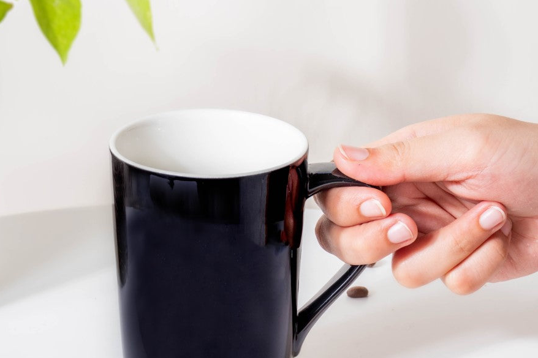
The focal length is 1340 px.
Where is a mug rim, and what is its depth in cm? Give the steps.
Position in the image: (204, 111)
Edge pixels: (108, 142), (307, 144)
Apparent span = sqrt((307 - 108)**2 + (144 - 142)**2) = 199 px
Real span ~ 8.3 cm
Depth = focal length * real span / apparent span = 1340 * 8.3 / 199 = 55.9 cm
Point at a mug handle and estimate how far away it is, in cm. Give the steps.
Position in the image: (344, 275)
Edge pixels: (295, 355), (333, 164)
Apparent span = sqrt((333 - 295)**2 + (355 - 164)**2) = 195 px
Real span ~ 8.7 cm
Depth = focal length * real span / apparent span = 1340 * 8.7 / 195 = 59.8 cm
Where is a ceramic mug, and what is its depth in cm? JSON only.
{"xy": [212, 266], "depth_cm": 54.7}
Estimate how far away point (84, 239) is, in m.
0.793
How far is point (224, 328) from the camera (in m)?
0.559
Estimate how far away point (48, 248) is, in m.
0.783
